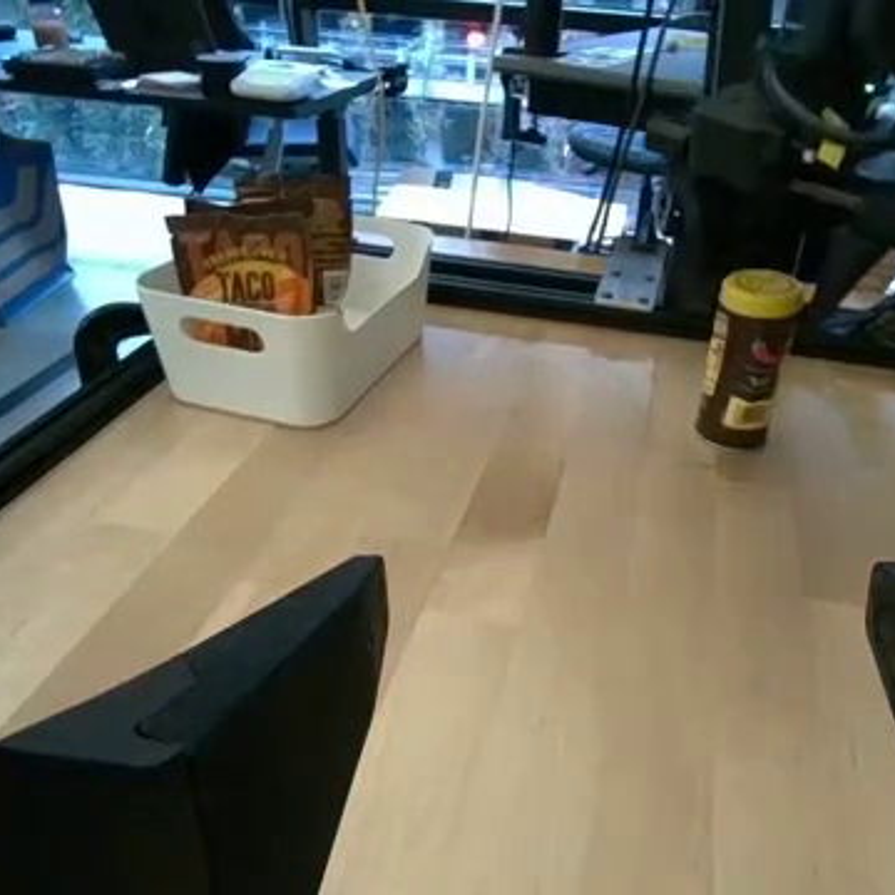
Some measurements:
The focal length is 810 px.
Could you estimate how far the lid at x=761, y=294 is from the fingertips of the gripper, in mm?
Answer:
Around 387mm to the lid at x=761, y=294.
